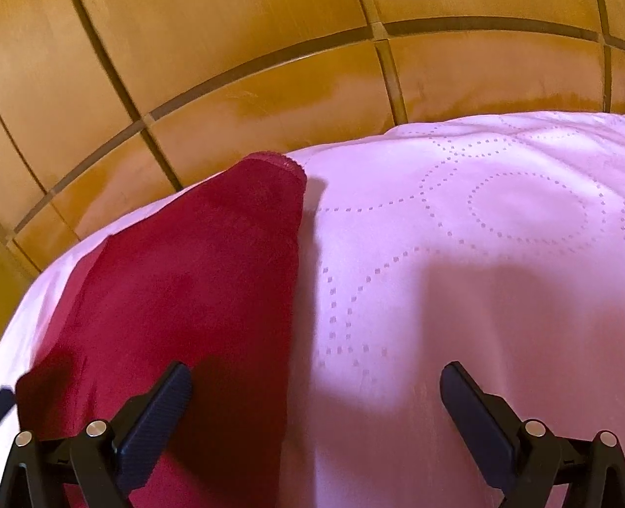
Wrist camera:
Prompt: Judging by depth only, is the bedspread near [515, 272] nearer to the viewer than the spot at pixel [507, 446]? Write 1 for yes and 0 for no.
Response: 0

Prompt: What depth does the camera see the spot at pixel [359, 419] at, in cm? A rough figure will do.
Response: 12 cm

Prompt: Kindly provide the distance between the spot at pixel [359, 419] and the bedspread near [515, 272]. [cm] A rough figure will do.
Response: 12 cm

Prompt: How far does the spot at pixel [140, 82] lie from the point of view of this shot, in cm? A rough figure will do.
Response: 36 cm

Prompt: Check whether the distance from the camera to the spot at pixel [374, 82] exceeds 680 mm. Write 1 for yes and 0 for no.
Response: 0

